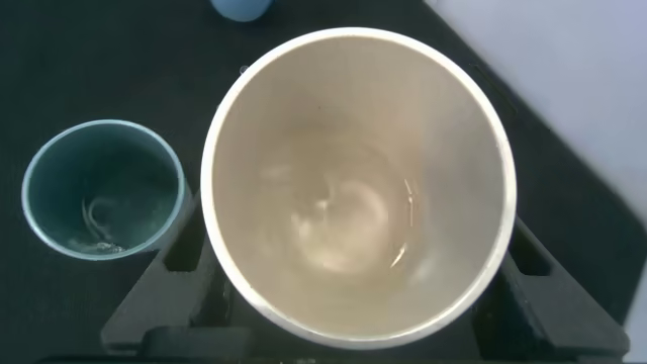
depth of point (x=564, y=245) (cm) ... 37.5
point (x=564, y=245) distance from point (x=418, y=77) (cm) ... 39.5
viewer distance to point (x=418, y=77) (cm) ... 9.0
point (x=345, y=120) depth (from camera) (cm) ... 11.2
